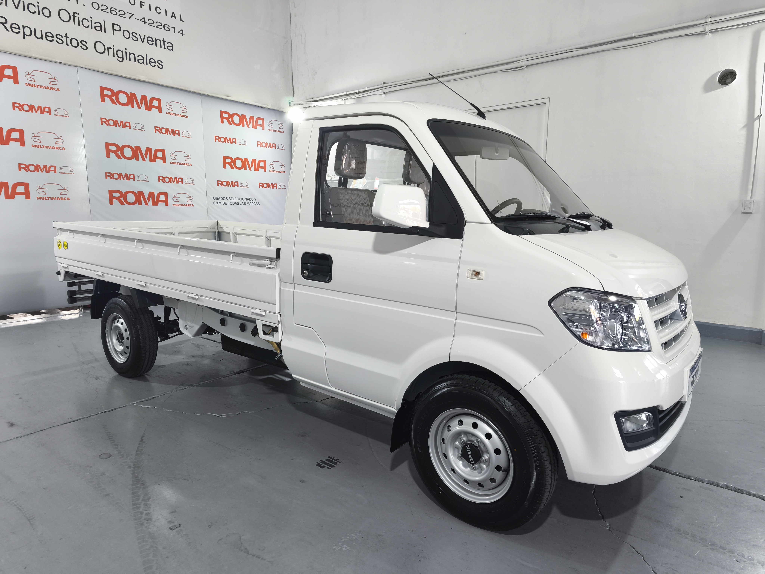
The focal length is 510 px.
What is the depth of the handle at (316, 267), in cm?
245.8
